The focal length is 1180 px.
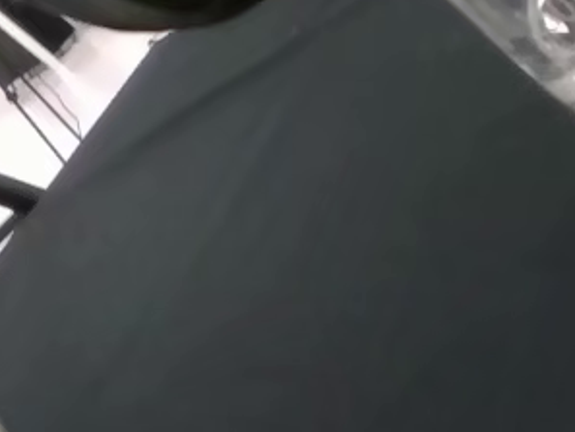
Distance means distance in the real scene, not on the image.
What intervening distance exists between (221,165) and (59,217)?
0.158 metres

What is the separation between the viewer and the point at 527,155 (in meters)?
0.315

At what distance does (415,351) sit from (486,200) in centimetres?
5.0

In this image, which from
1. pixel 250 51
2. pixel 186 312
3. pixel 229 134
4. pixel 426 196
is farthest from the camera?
pixel 250 51

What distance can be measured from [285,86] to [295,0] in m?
0.107

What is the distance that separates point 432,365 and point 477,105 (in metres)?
0.110

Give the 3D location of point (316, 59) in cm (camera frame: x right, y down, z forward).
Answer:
(1.2, -6.8, 50.9)

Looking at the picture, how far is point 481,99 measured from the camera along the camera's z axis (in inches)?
14.23

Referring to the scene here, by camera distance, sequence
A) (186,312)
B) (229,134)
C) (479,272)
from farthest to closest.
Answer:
(229,134) → (186,312) → (479,272)

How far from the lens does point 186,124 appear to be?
582 millimetres

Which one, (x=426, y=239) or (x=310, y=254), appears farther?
(x=310, y=254)

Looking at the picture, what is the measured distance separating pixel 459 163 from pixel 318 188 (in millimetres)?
75

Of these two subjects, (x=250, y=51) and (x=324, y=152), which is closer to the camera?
(x=324, y=152)

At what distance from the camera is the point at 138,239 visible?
508 mm

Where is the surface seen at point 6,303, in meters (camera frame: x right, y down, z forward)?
(-0.130, 0.040, 0.579)

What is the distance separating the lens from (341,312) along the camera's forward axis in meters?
0.329

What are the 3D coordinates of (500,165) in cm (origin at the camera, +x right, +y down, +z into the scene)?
(5.9, -1.4, 32.2)

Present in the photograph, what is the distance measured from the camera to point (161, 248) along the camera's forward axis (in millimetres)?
478

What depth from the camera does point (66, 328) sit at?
0.492 meters

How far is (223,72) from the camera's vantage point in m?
0.602

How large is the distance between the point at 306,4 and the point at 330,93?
0.427ft

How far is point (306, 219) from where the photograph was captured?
1.294 feet
